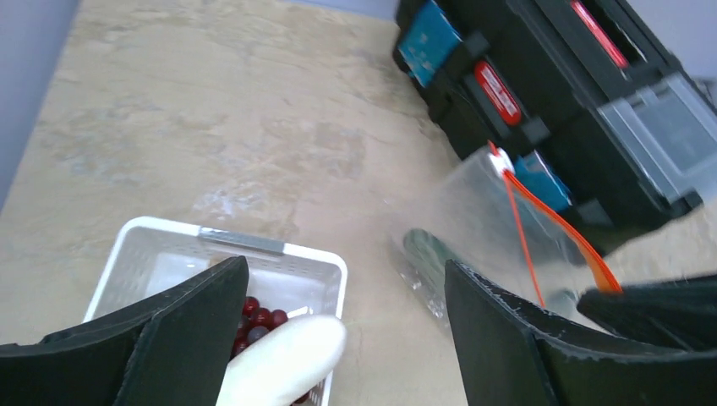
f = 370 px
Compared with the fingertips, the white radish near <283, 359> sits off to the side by six centimetres to the left.
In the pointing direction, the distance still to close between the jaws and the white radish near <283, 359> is two centimetres.
